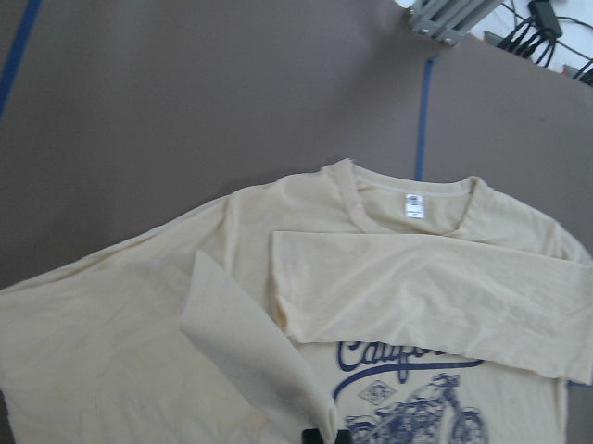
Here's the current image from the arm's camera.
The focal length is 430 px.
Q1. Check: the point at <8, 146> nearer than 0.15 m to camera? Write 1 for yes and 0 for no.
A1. 0

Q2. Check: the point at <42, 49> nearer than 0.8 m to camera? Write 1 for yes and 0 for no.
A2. 1

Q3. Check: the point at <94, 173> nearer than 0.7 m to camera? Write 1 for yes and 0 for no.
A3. 1

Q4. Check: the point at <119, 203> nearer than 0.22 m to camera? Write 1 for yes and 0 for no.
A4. 0

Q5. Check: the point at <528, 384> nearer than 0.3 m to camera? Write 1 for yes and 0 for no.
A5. 0

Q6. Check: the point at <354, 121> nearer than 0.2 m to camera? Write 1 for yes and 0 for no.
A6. 0

